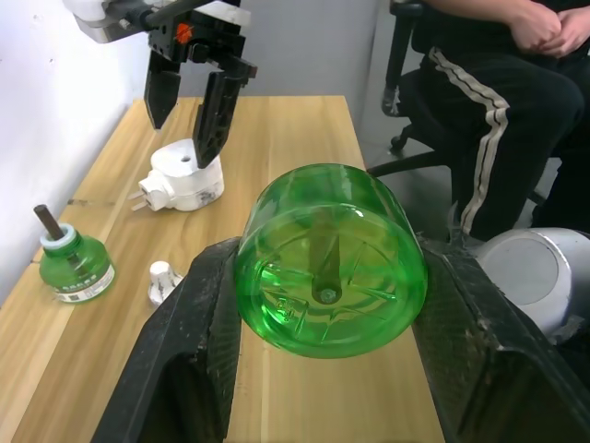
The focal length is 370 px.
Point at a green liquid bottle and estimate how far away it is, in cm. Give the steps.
Position in the image: (76, 268)
Edges: (58, 240), (95, 296)
Size in pixels = √((95 − 58)² + (296 − 240)²) = 67 px
Real size ≈ 4.6 cm
Depth = focal length × real size ÷ size in pixels = 370 × 4.6 ÷ 67 = 25.4 cm
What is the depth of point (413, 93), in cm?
92.3
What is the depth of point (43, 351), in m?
0.22
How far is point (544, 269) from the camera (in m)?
0.28
